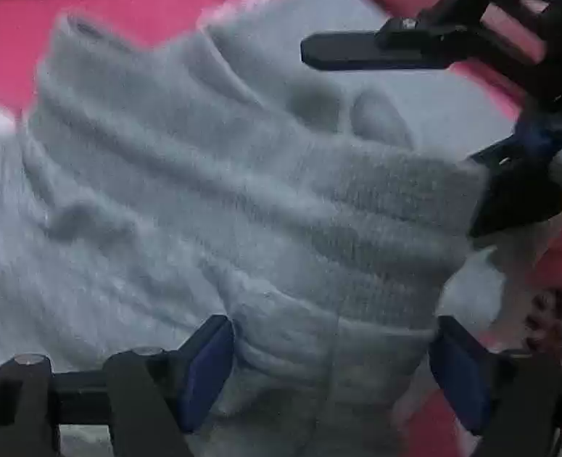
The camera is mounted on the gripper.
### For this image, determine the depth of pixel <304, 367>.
Somewhere near 12.5 cm.

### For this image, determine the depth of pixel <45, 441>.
Somewhere near 6.8 cm.

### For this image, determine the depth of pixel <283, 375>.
Somewhere near 12.5 cm.

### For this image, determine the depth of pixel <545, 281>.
Somewhere near 27.3 cm.

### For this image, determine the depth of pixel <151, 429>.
Somewhere near 7.4 cm.

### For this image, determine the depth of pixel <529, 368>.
Somewhere near 8.5 cm.

